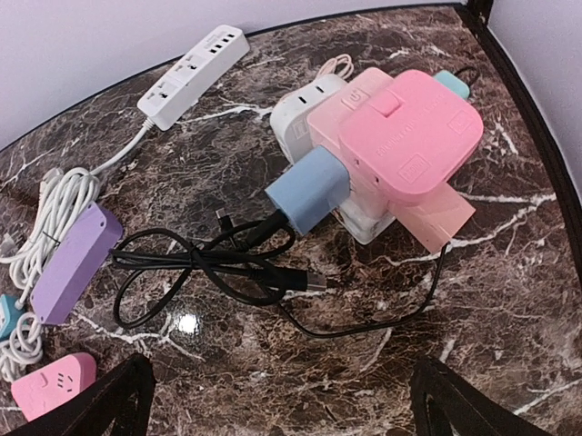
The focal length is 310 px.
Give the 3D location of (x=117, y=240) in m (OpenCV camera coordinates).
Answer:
(-0.184, 0.024, 0.314)

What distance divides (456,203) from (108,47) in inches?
19.48

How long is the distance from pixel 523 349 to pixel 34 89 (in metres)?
0.768

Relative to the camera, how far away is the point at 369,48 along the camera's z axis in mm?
321

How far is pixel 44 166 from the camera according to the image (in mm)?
409

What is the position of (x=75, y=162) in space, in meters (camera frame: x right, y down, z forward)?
(-0.304, -0.083, 0.384)

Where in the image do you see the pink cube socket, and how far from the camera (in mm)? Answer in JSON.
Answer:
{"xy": [409, 146], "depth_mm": 130}

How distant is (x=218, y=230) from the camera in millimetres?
290

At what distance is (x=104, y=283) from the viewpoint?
30.4cm

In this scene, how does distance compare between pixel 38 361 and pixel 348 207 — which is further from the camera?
pixel 38 361

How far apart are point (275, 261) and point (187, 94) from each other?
0.225 meters

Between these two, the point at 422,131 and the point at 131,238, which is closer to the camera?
the point at 422,131

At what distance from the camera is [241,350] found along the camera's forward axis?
0.248m

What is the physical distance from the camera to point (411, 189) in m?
0.125

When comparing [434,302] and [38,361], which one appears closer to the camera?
[434,302]

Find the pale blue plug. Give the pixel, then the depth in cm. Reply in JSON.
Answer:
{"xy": [309, 191], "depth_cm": 17.1}

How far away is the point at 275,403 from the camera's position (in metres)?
0.227

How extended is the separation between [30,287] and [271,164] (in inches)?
14.07

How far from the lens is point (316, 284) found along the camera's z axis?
0.818ft
